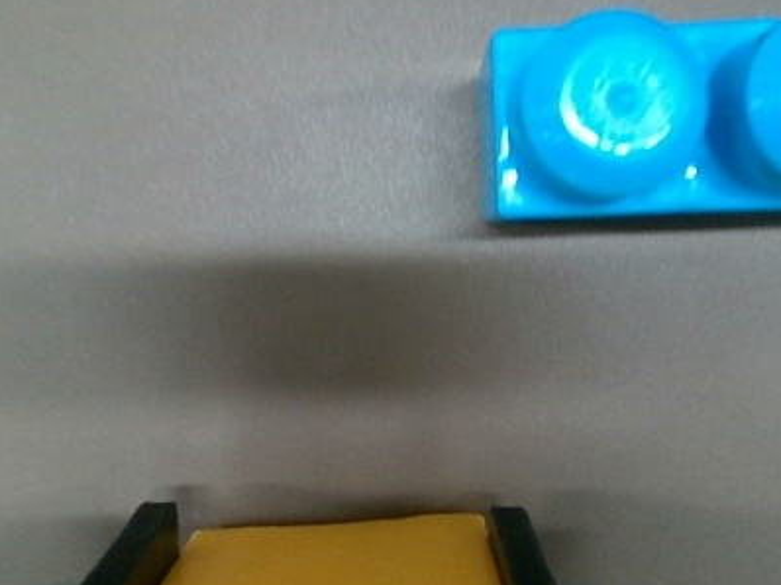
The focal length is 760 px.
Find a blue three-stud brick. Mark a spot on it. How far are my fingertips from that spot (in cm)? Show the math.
Where the fingertips would meet: at (333, 539), depth ≈ 16.4 cm
Blue three-stud brick: at (621, 114), depth ≈ 11.4 cm
Forward = object depth - fingertip depth = 11.4 - 16.4 = -5.0 cm
Right of the fingertips ≈ 4.6 cm
Down from the fingertips ≈ -8.3 cm
Distance = √(forward² + right² + down²) = √((-5.0)² + 4.6² + (-8.3)²) = 10.7 cm
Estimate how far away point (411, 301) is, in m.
0.166
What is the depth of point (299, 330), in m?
0.167
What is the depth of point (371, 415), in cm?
16.7
